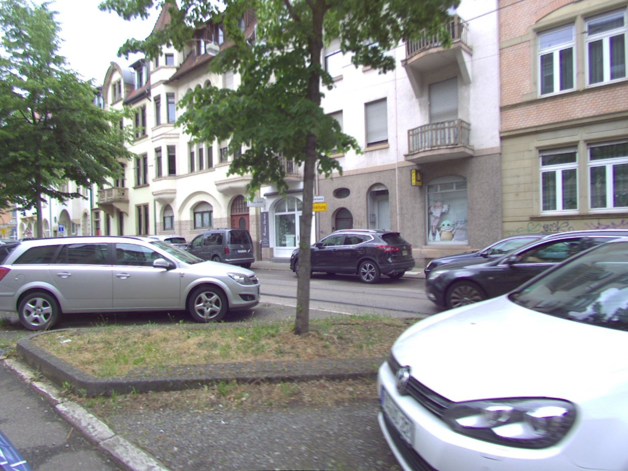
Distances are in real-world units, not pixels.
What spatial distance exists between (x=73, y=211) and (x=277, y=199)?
28.0 meters

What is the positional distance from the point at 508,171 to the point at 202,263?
11108 millimetres

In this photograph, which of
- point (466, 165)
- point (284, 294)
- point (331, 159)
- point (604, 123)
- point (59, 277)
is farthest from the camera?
point (466, 165)

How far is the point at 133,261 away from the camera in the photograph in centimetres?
620

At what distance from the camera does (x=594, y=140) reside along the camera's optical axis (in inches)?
473

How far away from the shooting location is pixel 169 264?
20.5 ft

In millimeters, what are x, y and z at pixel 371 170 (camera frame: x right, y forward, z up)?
(2408, 16727, 2662)

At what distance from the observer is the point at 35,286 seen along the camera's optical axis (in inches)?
239

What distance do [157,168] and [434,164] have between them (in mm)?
20074

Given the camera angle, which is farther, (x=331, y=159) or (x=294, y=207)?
(x=294, y=207)

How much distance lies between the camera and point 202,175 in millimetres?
24171

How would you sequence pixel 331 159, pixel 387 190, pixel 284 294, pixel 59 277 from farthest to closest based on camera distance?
pixel 387 190 > pixel 284 294 > pixel 59 277 > pixel 331 159

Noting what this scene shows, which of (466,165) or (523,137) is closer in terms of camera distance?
(523,137)

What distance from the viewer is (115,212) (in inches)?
1295

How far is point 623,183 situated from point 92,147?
1651 cm

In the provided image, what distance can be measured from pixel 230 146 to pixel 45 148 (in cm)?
1025

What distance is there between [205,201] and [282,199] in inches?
273

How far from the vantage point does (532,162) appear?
12.9 meters

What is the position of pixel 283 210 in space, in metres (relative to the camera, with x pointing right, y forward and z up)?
(-1.74, 21.73, 1.33)

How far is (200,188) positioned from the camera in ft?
80.1

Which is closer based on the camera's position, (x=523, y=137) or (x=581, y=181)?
(x=581, y=181)

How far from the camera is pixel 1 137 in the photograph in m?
9.87

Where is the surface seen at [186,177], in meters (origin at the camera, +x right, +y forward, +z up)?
(-8.42, 25.35, 3.71)
